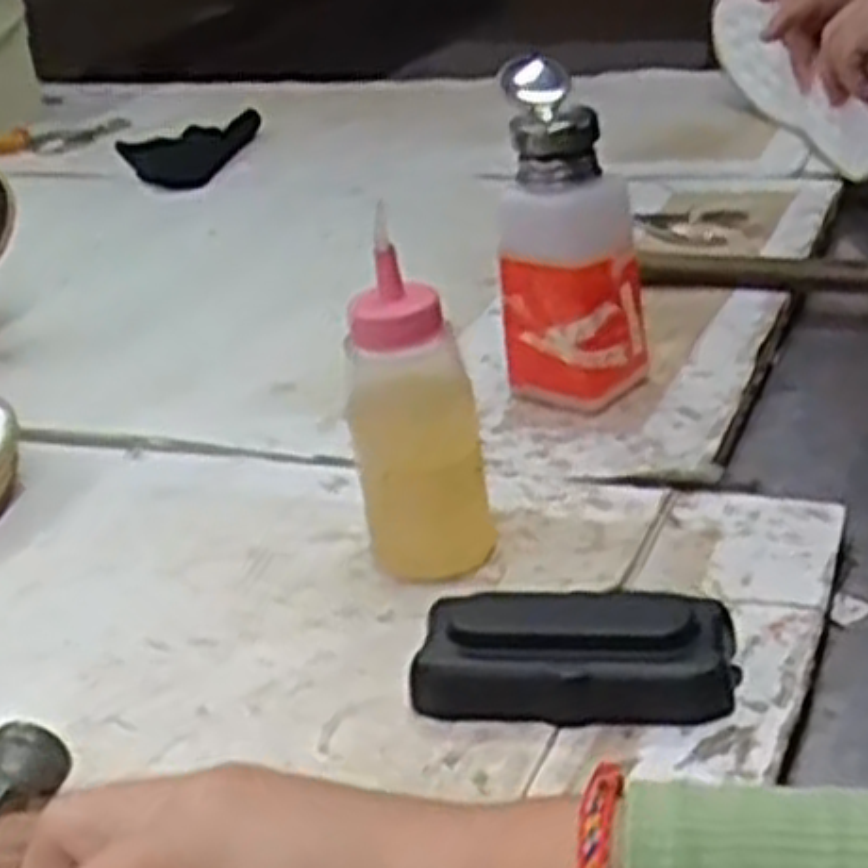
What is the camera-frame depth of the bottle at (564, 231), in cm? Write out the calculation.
Edges: (552, 59), (581, 412)
True size across the line of sight ≈ 16.5 cm
Size in the image = √((581 - 552)² + (412 - 59)²) = 354 px
Focal length ≈ 1360 px
Distance from the camera = focal length × true size / size in the image = 1360 × 16.5 / 354 = 63.4 cm
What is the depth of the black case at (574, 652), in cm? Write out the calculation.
Edges: (408, 673), (738, 666)
True size across the line of sight ≈ 11.3 cm
Size in the image = √((738 - 408)² + (673 - 666)²) = 330 px
Distance from the camera = focal length × true size / size in the image = 1360 × 11.3 / 330 = 46.6 cm
